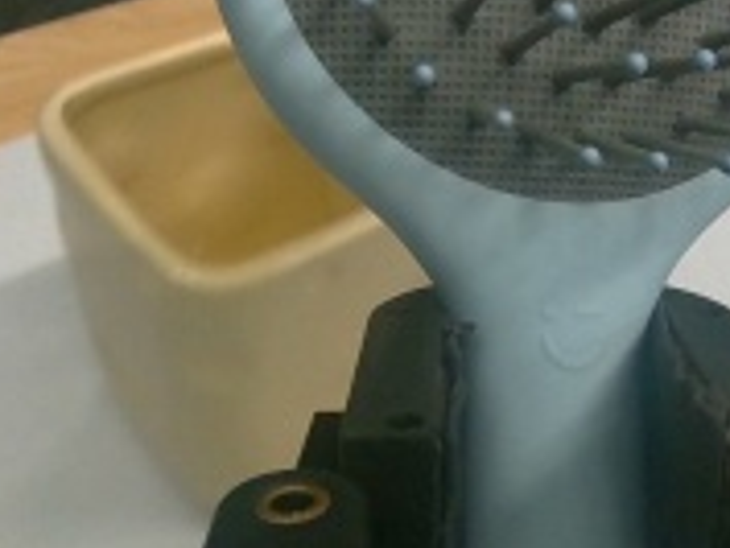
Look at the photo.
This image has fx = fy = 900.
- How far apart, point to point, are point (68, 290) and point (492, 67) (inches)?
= 10.8
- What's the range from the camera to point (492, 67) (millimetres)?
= 85
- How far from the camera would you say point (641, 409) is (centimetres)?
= 9.2
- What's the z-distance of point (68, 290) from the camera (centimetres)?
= 33.3
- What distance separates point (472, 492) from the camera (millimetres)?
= 92
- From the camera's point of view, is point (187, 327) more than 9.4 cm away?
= Yes
